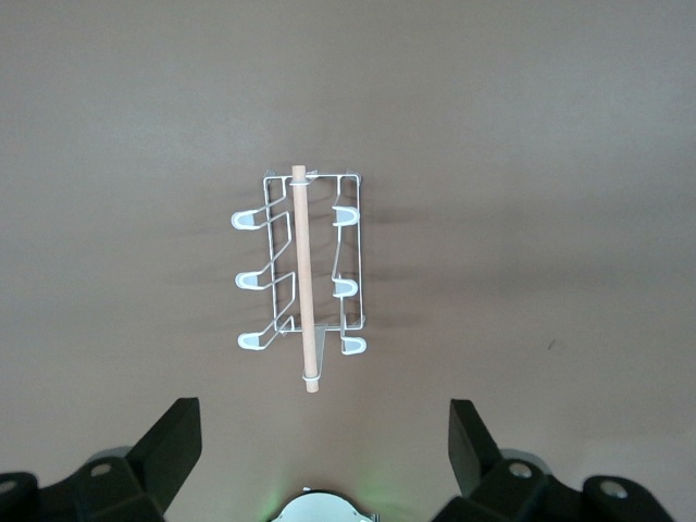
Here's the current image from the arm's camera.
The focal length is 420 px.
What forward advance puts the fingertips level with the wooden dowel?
Around 10.4in forward.
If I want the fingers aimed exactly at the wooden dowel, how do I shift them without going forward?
I'd say 1.7in to the left and 5.3in up.
